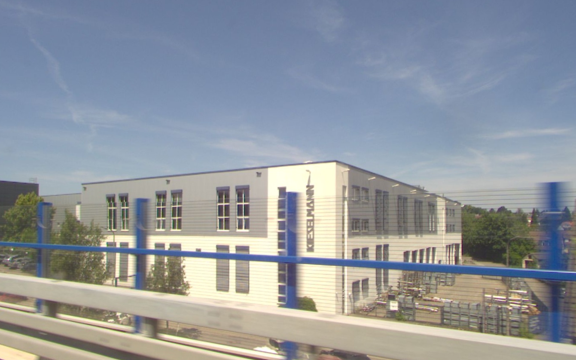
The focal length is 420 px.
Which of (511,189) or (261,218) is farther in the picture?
(261,218)

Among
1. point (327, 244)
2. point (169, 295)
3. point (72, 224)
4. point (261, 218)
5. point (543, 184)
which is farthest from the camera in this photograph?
point (261, 218)

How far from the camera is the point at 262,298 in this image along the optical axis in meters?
48.1

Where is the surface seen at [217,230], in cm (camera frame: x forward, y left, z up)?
(5242, 887, -603)

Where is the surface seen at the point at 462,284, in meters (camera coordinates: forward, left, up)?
(75.97, -31.34, -18.01)

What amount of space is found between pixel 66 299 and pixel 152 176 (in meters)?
36.1

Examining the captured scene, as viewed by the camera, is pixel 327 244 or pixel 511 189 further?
pixel 327 244

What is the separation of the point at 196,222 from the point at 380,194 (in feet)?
81.0

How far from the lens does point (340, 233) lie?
4518 cm

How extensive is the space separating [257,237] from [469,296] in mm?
34900

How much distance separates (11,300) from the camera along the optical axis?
6024mm

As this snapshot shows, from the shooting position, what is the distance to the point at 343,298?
45489 mm

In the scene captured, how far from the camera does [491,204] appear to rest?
3.04 m

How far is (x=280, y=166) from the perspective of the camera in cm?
4857

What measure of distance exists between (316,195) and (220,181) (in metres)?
13.7

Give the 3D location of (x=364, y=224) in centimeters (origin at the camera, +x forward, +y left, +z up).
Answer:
(5171, -931, -528)

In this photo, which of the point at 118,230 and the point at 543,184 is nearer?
the point at 543,184

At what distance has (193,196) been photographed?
180ft

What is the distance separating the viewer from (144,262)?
185 inches

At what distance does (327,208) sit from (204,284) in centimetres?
1932

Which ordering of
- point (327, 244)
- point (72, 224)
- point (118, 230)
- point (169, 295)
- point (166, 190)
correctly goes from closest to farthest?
1. point (72, 224)
2. point (169, 295)
3. point (327, 244)
4. point (166, 190)
5. point (118, 230)

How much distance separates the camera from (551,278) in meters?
2.71

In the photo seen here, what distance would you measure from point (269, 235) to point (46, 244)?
4324 cm
